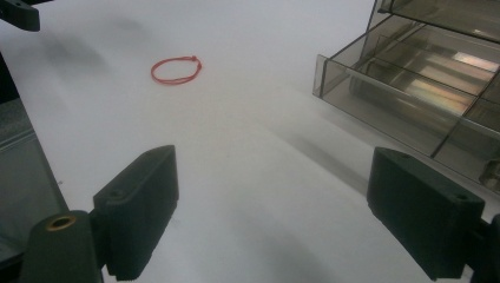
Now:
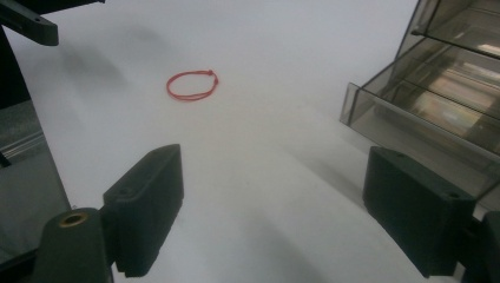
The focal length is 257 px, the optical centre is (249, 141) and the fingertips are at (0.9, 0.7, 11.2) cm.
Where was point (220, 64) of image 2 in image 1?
[203, 51]
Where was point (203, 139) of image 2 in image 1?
[188, 120]
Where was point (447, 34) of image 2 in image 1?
[413, 13]
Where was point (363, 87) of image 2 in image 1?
[332, 58]
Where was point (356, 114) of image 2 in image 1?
[328, 86]
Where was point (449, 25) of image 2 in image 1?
[415, 6]
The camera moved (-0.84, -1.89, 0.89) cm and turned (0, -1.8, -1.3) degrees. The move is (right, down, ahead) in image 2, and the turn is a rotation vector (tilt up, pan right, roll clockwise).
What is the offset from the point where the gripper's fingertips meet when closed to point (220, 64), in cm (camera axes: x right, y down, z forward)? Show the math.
Same point in image 1: (203, 51)
Lens distortion: small, but the parallax is too slight for a reliable depth
Depth by eye ≈ 28.6 cm
Right of the camera = (x - centre x) · depth / focal length = (220 - 249) · 28.6 / 257 = -3.2 cm
Down from the camera = (y - centre y) · depth / focal length = (64 - 141) · 28.6 / 257 = -8.6 cm
Offset = (right, down, depth) - fingertips = (-3.2, -8.6, 28.6) - (0.9, 0.7, 11.2) = (-4.1, -9.3, 17.4) cm
Between the fingers? no
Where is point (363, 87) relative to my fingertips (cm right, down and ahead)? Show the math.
Same point in image 1: (332, 58)
Lens distortion: small
Without the rotation = (332, 58) rotated by (0, 1.8, 1.3) degrees = (343, 59)
Shift in y = 59 - 87 = -28 px
Pixels from centre = 59 - 141 = -82 px
Depth = (focal length · move down - pixels from centre · move ahead) / shift = (257 · (-1.89) - (-82) · 0.89) / (-28) = (-485.73 - (-72.98)) / (-28) = -412.75 / (-28) = 14.7 cm
Right of the camera = (x - centre x) · depth / focal length = (363 - 249) · 14.7 / 257 = 6.5 cm
Down from the camera = (y - centre y) · depth / focal length = (87 - 141) · 14.7 / 257 = -3.1 cm
Offset = (right, down, depth) - fingertips = (6.5, -3.1, 14.7) - (0.9, 0.7, 11.2) = (5.6, -3.8, 3.5) cm
Between the fingers? no
